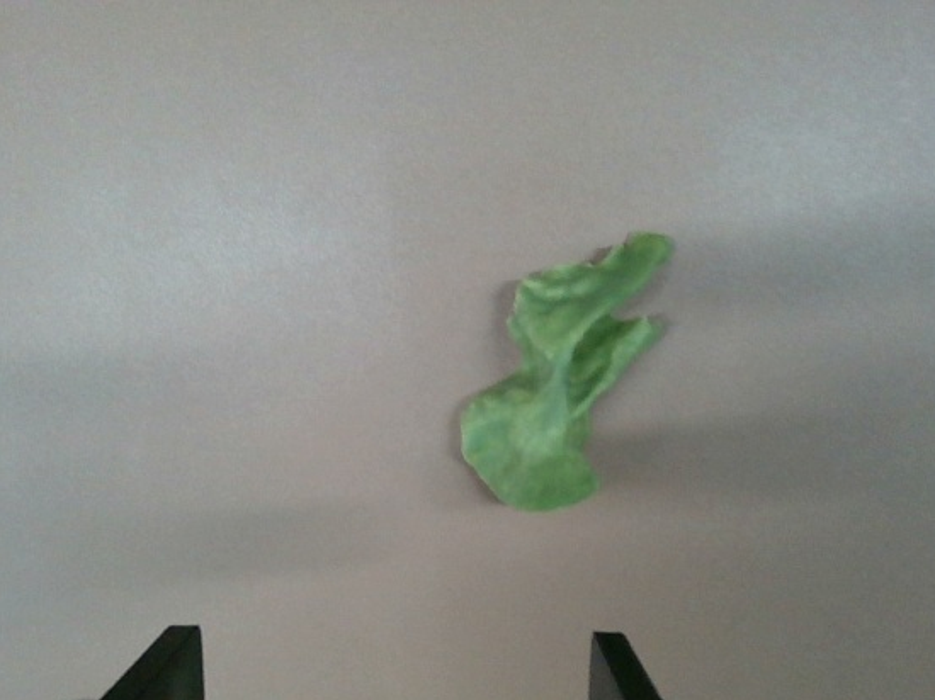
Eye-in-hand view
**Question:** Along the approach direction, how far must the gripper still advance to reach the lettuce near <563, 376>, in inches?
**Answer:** 4.2

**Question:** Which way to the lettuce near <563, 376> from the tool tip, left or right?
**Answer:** right

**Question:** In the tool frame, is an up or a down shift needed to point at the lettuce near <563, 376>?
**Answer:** up

